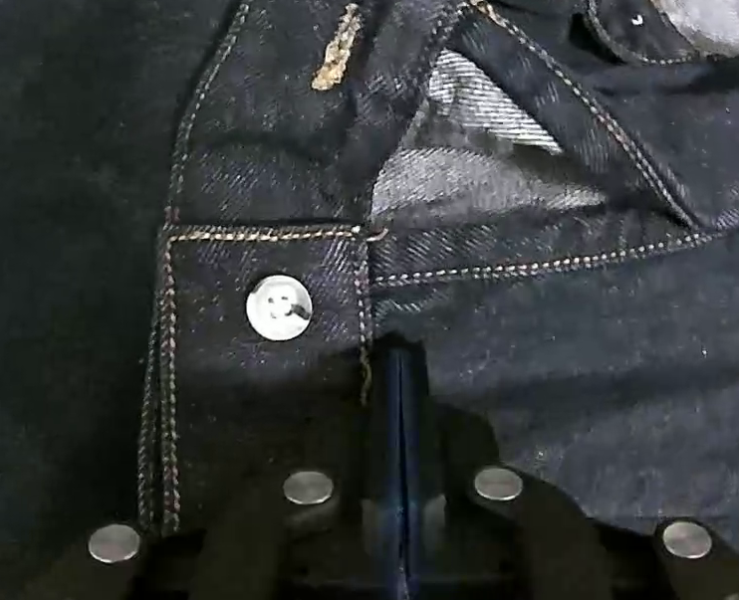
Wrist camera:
<question>Say whether pixel (221, 352) is located less than 0.3 m from the camera that shot this.</question>
<answer>Yes.</answer>
<question>Say whether pixel (454, 566) is located less than 0.096 m from the camera that shot this.</question>
<answer>Yes.</answer>
<question>Say whether pixel (708, 577) is located less than 0.1 m from the camera that shot this.</question>
<answer>Yes.</answer>
<question>Say whether pixel (435, 496) is located less than 0.1 m from the camera that shot this.</question>
<answer>Yes.</answer>
